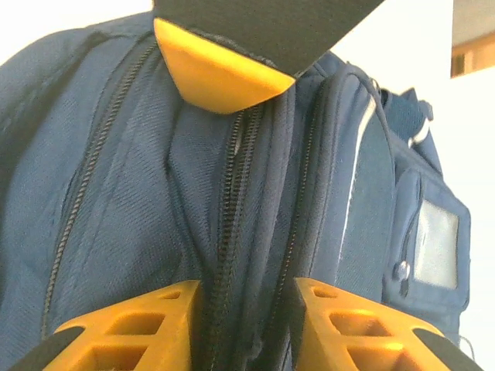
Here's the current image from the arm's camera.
**Would shoving the bag near (138, 191) rightward bring it closer to the middle of the picture?**
yes

**Would the horizontal pixel coordinate of the centre be larger than that of the zip near (100, 134)?**
yes

